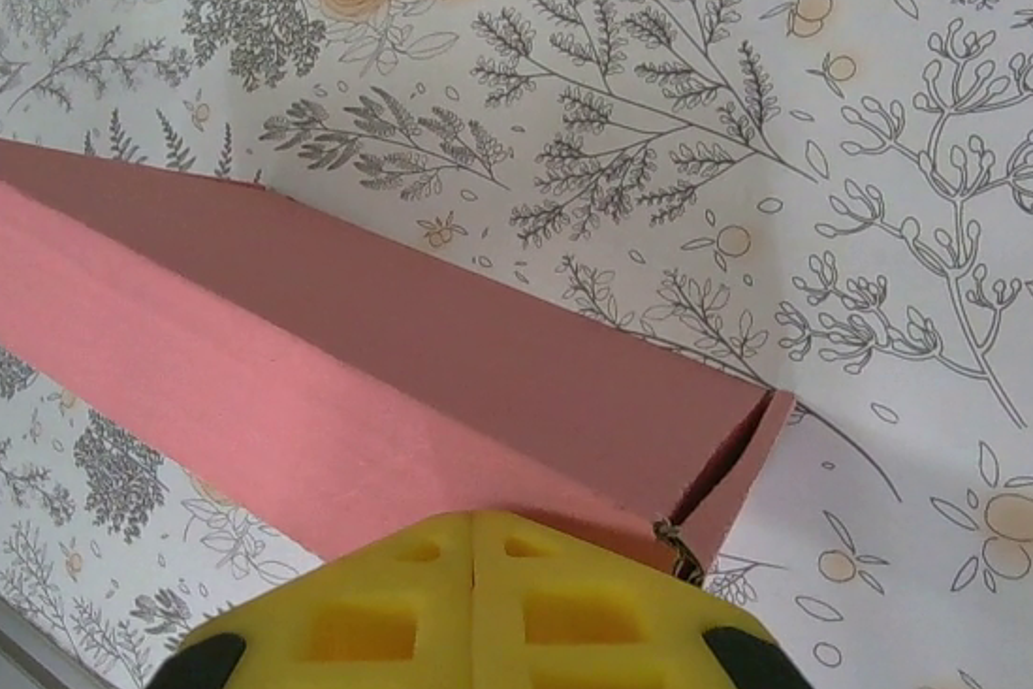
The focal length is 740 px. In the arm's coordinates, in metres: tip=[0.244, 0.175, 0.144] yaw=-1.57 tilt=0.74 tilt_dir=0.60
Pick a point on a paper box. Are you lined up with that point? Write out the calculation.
Paper box: at (354, 383)
Spot straight below the gripper: (678, 451)
Offset right in the picture ≈ -0.018 m
Offset up in the picture ≈ 0.021 m
Picture right, in the arm's axes = (cos(yaw), sin(yaw)) = (cos(-1.57), sin(-1.57)) = (0.001, -1.000)
Picture up, in the arm's axes = (-sin(yaw), cos(yaw)) = (1.000, 0.001)
Move = offset right · picture right + offset up · picture up = -0.018 · (0.001, -1.000) + 0.021 · (1.000, 0.001) = (0.021, 0.018) m
New position = tip + move = (0.244, 0.175) + (0.021, 0.018) = (0.265, 0.193) m
Length of the move = √(0.021² + 0.018²) = 0.028 m
Lined up (within 0.02 m)? 0.028 ≥ 0.02, so no
